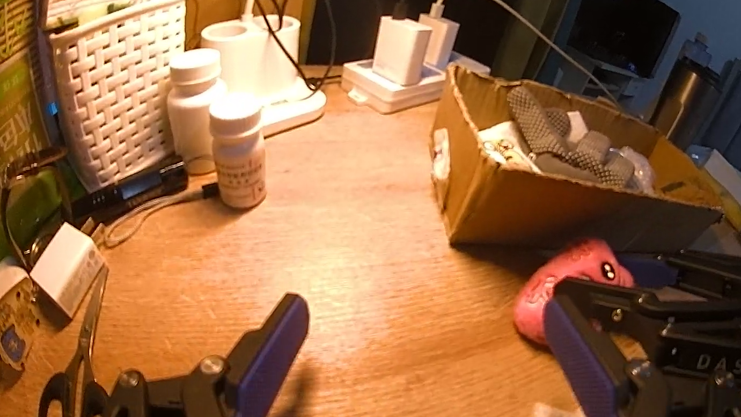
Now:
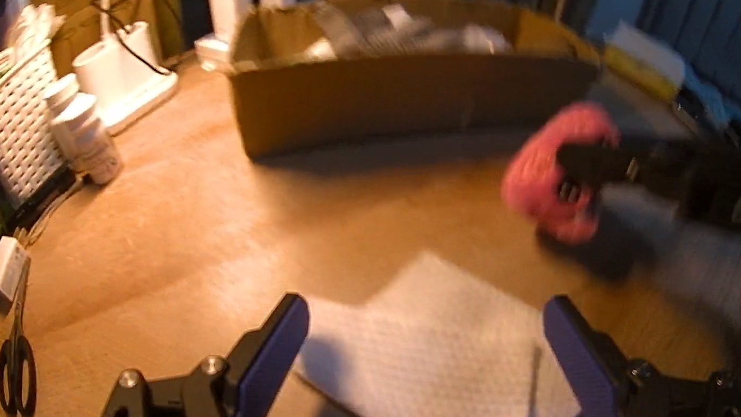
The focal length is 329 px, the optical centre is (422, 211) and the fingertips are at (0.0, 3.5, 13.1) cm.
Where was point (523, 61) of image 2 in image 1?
[679, 206]
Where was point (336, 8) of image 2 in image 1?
[534, 98]
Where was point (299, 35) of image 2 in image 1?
[485, 107]
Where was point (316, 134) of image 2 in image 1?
[524, 237]
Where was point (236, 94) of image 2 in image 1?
[491, 188]
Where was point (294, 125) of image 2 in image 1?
[515, 226]
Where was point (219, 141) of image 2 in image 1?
[402, 205]
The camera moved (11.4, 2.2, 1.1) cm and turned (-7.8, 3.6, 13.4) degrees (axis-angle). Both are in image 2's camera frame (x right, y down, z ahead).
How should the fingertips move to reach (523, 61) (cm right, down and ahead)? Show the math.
In image 1: (679, 206)
Lens distortion: too large to triangulate
Depth by eye ≈ 18.2 cm
Right of the camera ≈ 6.3 cm
Down from the camera ≈ -9.3 cm
From the fingertips = (right, down, depth) - fingertips = (6.3, -9.3, 18.2) - (0.0, 3.5, 13.1) = (6.3, -12.8, 5.1) cm
Between the fingers? no
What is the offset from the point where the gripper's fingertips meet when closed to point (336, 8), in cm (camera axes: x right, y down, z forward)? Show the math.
In image 1: (534, 98)
Lens distortion: too large to triangulate
Depth by eye ≈ 22.2 cm
Right of the camera ≈ -6.9 cm
Down from the camera ≈ -16.4 cm
From the fingertips = (right, down, depth) - fingertips = (-6.9, -16.4, 22.2) - (0.0, 3.5, 13.1) = (-6.9, -19.9, 9.1) cm
Between the fingers? no
